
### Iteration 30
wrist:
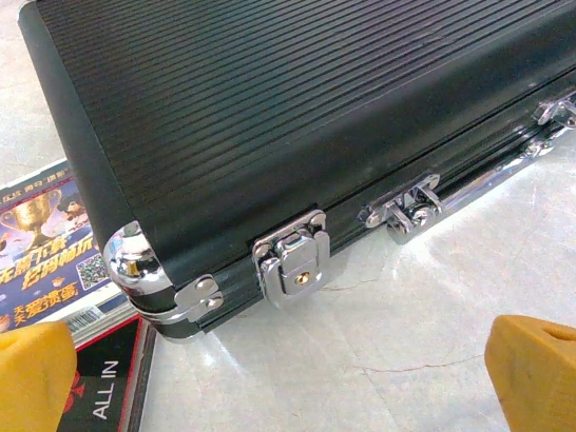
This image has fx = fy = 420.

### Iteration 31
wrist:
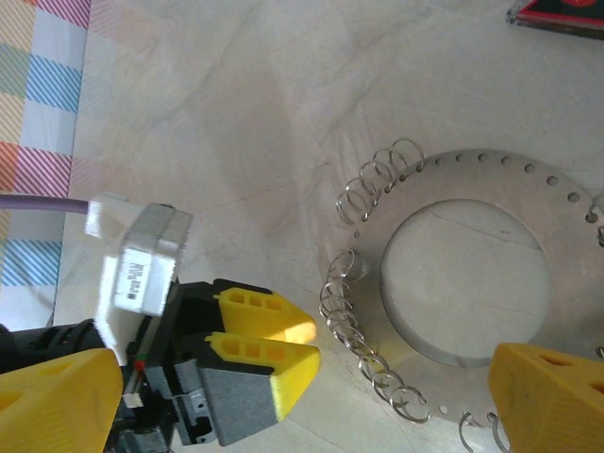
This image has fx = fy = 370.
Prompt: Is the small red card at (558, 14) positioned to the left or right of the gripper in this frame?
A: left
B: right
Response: B

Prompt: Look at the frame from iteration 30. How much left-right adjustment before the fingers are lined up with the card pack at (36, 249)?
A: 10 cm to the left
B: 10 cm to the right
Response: A


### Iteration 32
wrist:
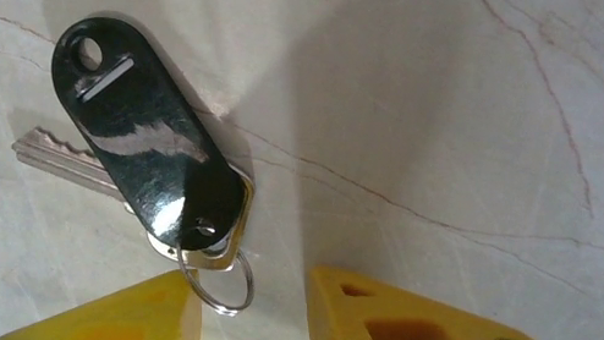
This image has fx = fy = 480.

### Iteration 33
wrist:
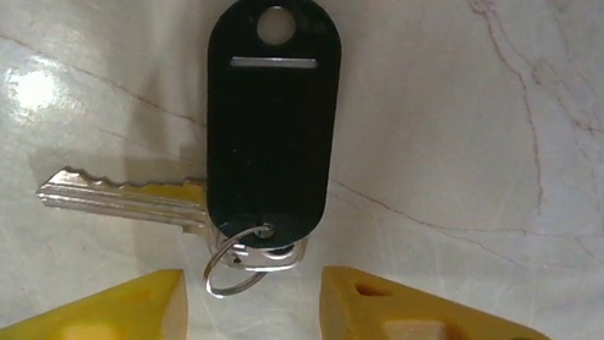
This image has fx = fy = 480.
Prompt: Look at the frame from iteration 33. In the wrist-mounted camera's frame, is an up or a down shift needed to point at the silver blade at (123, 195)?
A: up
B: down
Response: A

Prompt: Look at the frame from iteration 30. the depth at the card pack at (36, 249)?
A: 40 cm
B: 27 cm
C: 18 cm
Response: C

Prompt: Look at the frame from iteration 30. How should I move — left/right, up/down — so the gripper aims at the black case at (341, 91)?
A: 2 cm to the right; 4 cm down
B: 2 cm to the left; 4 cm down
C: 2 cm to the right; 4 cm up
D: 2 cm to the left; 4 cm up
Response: C

